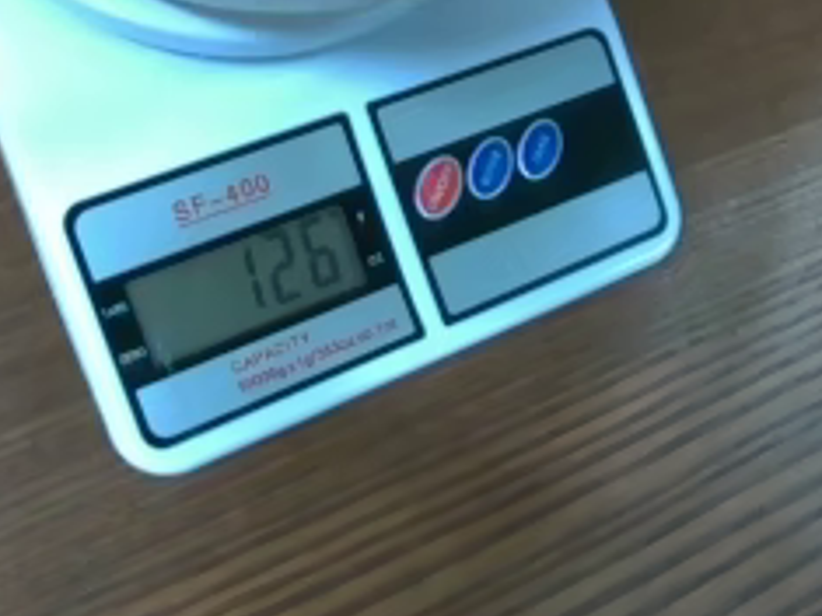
Q1. How wide is the display at column 250, row 285 where the fingers would close on it? Measure in meters. Number only.
A1. 0.020

Q2. wondering how long the display at column 250, row 285 is
Measure in meters. Number only.
A2. 0.051

Q3. Distance, the scale at column 334, row 187 to the display at column 250, row 285? Measure in meters. Number only.
A3. 0.030

